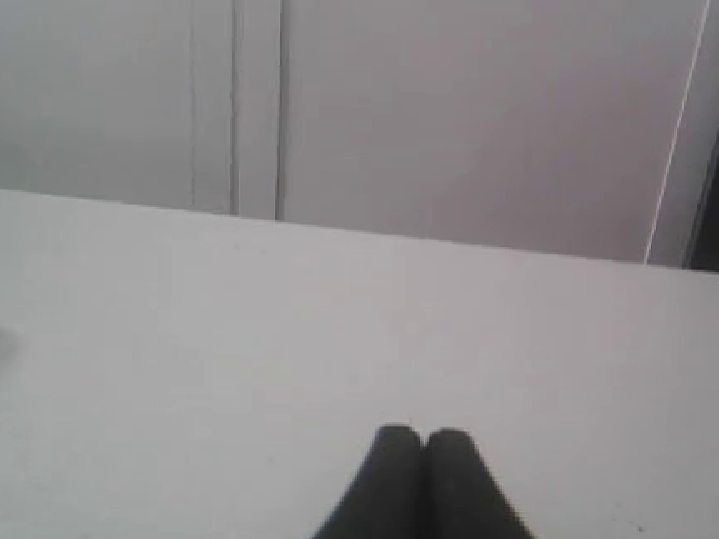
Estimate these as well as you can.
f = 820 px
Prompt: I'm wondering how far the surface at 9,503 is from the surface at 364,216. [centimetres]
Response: ~86.4 centimetres.

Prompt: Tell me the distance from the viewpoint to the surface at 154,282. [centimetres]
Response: ~63.7 centimetres.

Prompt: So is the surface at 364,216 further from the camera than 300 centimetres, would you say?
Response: No.

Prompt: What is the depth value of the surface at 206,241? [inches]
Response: ~28.2 inches.

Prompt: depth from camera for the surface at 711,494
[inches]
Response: ~17.9 inches.

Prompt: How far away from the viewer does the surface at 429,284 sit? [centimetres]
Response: ~67.4 centimetres.

